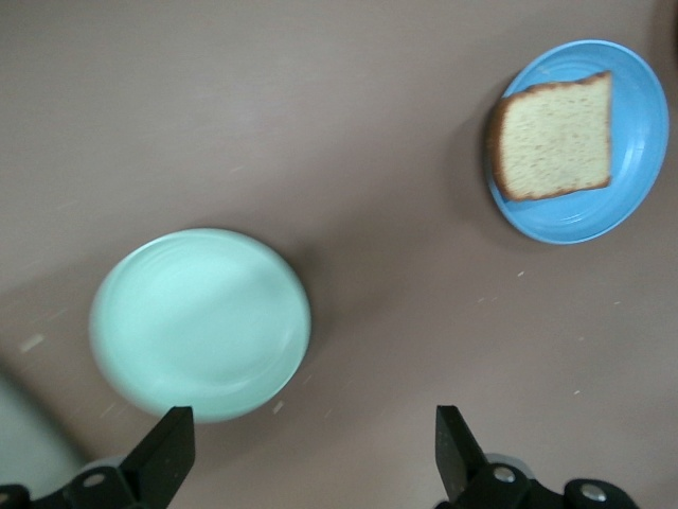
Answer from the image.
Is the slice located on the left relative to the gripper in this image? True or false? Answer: False
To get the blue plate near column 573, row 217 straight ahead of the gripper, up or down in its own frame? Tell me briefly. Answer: The gripper should go up.
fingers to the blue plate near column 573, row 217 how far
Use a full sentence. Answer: Right now, the blue plate near column 573, row 217 is 0.403 m from the gripper tips.
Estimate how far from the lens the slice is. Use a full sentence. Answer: The picture puts the slice at a depth of 0.395 m.
